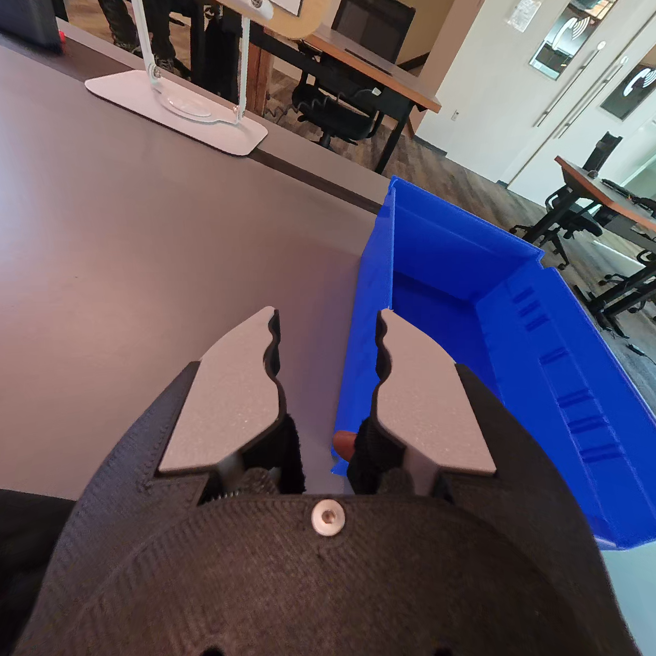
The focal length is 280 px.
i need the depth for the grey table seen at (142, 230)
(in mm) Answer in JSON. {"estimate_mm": 262}
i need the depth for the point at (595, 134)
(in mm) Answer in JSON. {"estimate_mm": 3650}
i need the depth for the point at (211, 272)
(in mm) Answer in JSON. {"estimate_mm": 263}
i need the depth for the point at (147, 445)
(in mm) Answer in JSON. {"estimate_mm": 66}
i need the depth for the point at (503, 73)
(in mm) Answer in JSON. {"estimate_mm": 3347}
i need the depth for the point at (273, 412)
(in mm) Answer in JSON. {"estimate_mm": 75}
